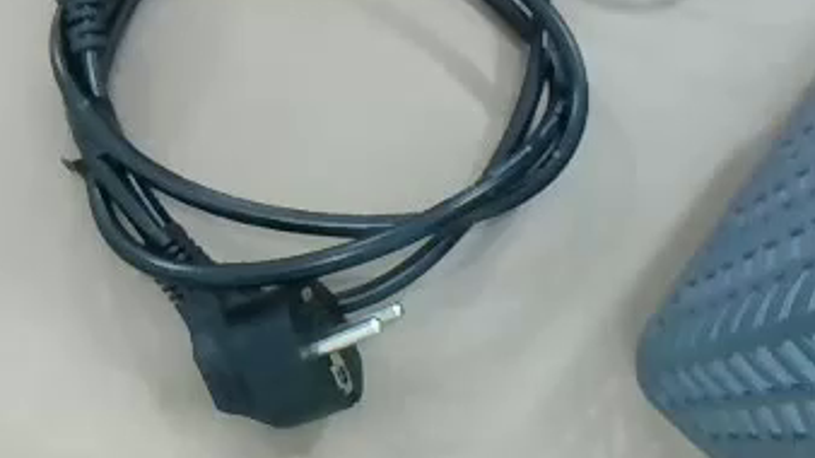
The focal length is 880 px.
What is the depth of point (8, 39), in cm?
23.4
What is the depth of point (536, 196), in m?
0.270
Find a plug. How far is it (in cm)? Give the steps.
Pixel: (276, 355)
Opposite edges: (286, 286), (293, 426)
Span in the image = sqrt((293 - 286)**2 + (426 - 286)**2) = 140 px
Actual span ~ 3.6 cm
Distance from the camera = focal length * actual span / span in the image = 880 * 3.6 / 140 = 22.6 cm
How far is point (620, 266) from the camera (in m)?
0.274
